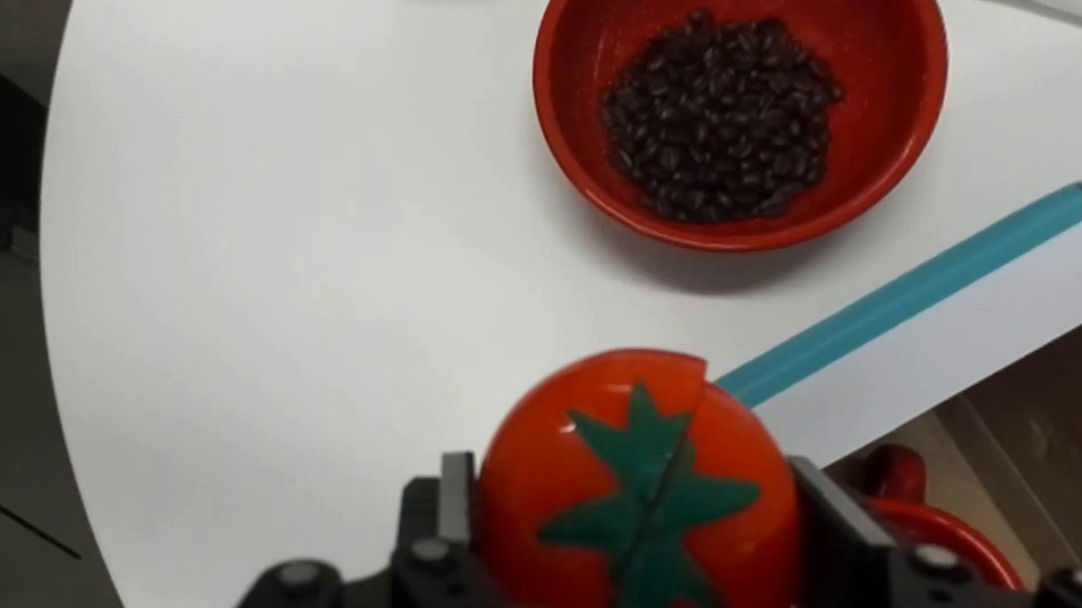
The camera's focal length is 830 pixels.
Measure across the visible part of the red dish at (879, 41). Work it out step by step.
Real size ≈ 15.3 cm
Edges: (542, 125), (935, 125)
Apparent size = 935 - 542 = 393 px
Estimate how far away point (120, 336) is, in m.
0.427
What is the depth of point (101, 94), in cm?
44.9
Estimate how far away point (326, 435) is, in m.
0.402
